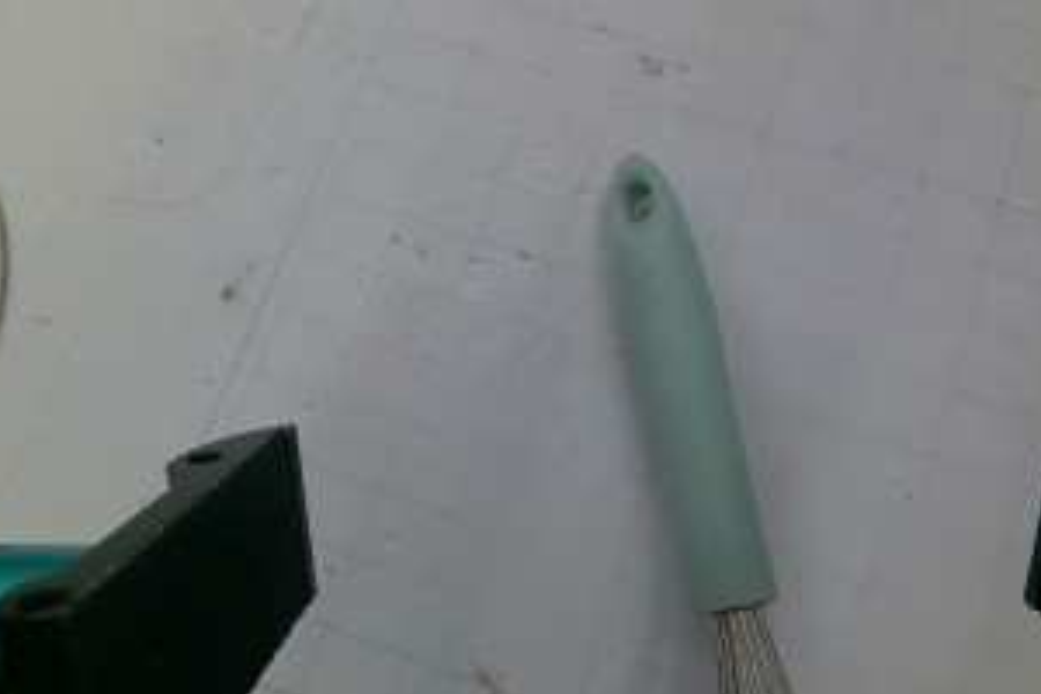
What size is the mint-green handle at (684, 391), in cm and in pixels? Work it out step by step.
Actual span ≈ 12.4 cm
Endpoints: (632, 156), (732, 607)
Span in pixels = √((732 - 632)² + (607 - 156)²) = 462 px
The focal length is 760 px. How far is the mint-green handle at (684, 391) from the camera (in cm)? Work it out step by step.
Depth = focal length × actual span / span in pixels = 760 × 12.4 / 462 = 20.4 cm
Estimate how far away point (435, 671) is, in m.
0.201
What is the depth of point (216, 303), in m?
0.224
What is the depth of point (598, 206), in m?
0.225
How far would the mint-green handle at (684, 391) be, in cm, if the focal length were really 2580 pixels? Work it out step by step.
Depth = focal length × actual span / span in pixels = 2580 × 12.4 / 462 = 69.2 cm
